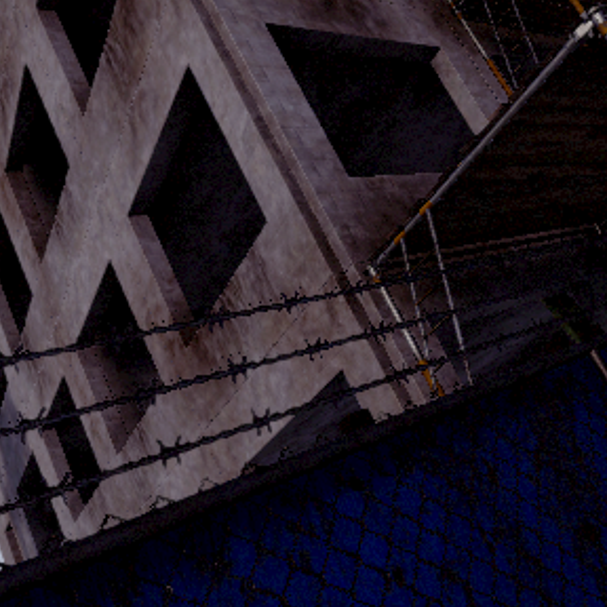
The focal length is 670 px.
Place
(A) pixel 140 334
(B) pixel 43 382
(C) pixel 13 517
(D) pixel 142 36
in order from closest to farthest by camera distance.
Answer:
1. (A) pixel 140 334
2. (D) pixel 142 36
3. (B) pixel 43 382
4. (C) pixel 13 517

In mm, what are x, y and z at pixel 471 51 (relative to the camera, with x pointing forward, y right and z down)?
(9926, 2564, -3815)

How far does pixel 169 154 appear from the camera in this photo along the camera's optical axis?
31.1ft

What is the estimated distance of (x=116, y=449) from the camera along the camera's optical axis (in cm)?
1272

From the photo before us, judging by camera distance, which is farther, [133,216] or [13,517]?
[13,517]

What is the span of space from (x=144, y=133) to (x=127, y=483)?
620 cm

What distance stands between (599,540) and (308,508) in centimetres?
89

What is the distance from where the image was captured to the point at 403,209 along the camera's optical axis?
289 inches

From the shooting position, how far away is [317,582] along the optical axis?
55.9 inches

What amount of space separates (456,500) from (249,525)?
538 millimetres

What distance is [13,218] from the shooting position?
49.0 ft

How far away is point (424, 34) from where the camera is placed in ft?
31.3

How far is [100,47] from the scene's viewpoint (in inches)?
532

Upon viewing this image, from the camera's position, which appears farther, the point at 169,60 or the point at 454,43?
the point at 454,43

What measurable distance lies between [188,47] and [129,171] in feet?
8.04

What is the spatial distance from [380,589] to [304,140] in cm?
622

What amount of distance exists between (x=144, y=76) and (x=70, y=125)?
284 centimetres

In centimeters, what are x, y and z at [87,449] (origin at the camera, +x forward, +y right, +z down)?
(2068, -577, 412)

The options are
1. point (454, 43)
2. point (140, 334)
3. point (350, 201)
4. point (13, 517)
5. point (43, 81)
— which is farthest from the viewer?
point (13, 517)

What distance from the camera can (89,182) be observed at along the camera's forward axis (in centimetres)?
1129

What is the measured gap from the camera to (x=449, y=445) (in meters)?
1.74

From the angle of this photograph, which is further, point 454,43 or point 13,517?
point 13,517

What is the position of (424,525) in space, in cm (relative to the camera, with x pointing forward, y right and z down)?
(158, 30, 53)
